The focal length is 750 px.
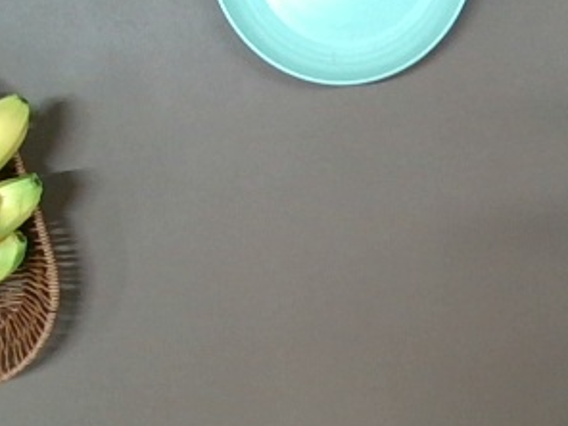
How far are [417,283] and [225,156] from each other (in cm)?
19.0

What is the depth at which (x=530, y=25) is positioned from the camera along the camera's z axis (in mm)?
561

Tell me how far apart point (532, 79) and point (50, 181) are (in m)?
0.400

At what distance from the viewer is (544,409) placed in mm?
629

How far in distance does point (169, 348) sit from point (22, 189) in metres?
0.183

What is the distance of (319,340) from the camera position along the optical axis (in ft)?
2.101

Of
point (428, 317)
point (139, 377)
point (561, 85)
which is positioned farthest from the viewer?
point (139, 377)

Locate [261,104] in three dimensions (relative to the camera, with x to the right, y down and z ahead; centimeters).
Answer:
(-1.6, -8.7, 60.2)

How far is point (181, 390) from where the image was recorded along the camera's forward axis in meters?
0.666

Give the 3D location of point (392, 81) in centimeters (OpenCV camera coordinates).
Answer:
(8.7, -10.4, 58.4)

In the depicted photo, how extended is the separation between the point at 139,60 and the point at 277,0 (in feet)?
0.395

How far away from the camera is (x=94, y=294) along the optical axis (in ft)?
2.150

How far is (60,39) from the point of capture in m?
0.610

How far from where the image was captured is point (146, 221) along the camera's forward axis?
0.635 m

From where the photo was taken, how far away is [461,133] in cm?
58.6

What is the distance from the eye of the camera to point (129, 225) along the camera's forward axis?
638mm

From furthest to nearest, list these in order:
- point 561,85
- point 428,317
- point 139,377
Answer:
1. point 139,377
2. point 428,317
3. point 561,85

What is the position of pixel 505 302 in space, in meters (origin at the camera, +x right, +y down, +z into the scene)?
(0.188, 0.075, 0.613)

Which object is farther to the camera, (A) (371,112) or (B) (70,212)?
(B) (70,212)

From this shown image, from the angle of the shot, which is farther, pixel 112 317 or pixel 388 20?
pixel 112 317

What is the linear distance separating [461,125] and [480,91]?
31 millimetres

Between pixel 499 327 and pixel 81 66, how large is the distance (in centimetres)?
40.4

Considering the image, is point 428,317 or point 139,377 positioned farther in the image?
point 139,377
